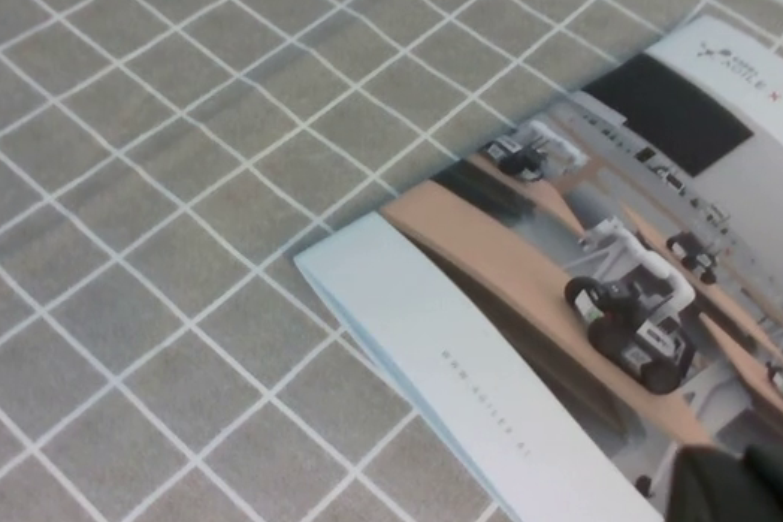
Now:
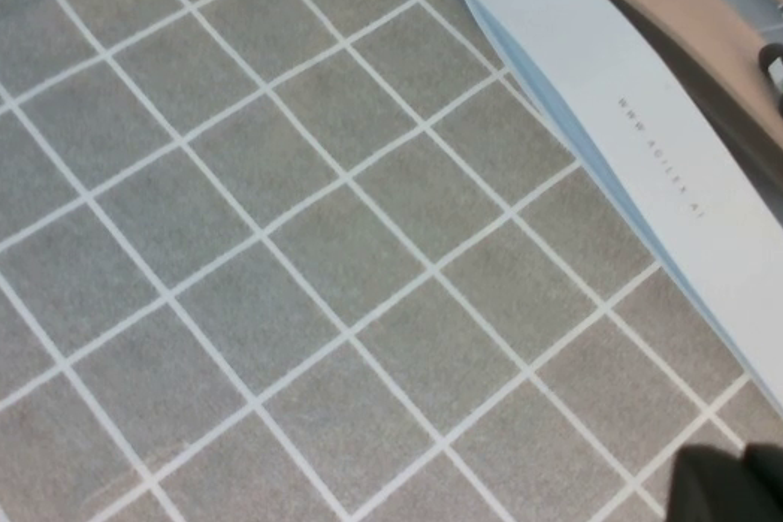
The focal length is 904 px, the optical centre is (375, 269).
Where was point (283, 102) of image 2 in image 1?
[132, 392]
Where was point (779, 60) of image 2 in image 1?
[584, 292]
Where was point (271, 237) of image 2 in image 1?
out of view
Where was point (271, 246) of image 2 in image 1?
out of view
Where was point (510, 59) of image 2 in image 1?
[345, 320]
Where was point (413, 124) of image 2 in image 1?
[258, 396]
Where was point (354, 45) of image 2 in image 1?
[200, 324]
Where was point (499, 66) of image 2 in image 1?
[336, 326]
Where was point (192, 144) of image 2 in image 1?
[43, 449]
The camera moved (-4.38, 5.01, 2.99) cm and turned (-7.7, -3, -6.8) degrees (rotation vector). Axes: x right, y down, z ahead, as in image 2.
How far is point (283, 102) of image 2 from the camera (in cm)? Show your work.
In image 1: (132, 392)
Lens distortion: small
With the camera's turn undone = (132, 392) rotated by (7.7, 3, 6.8) degrees = (178, 243)
Disparity in y = 243 - 102 = 141 px
Pixels from centre = 243 - 269 = -26 px
Depth = (focal length · move down - pixels from centre · move ahead) / disparity = (904 · 5.01 - (-26) · 2.99) / 141 = (4529.04 - (-77.74)) / 141 = 4606.78 / 141 = 32.7 cm
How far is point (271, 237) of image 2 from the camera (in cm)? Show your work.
In image 1: out of view, so can't triangulate
Depth ≈ 31.0 cm
